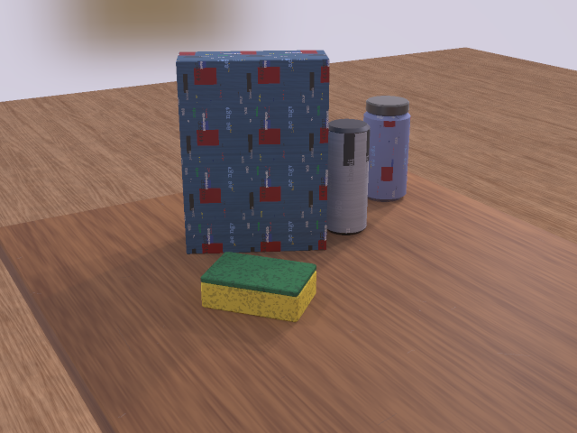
The sponge at (259, 286) has a depth from the camera of 75 cm.
The camera sees the surface at (209, 106) at a depth of 83 cm.
In this photo, of the box at (254, 150) and the jar at (388, 147), the more distant one is the jar.
The vector from the surface at (191, 153) to the surface at (315, 373) has a length of 30 cm.
A straight line from the box at (254, 150) to the sponge at (259, 286) would be 18 cm long.
